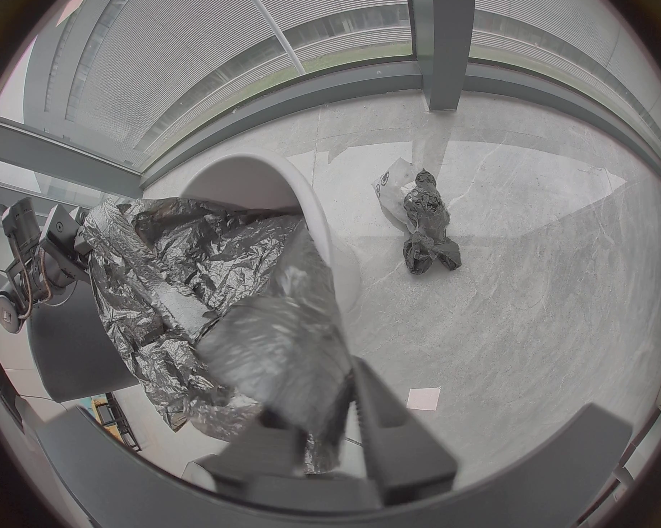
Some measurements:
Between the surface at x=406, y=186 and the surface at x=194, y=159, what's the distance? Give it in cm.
78.7 centimetres or so.

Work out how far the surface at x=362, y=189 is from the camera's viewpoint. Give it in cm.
Its depth is about 34.9 centimetres.

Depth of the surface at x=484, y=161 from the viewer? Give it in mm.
Around 269 millimetres.

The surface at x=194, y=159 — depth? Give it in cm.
The depth is 57.9 centimetres.

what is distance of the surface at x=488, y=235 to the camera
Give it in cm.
About 26.4 centimetres.

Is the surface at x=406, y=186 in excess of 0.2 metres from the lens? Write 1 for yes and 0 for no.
1

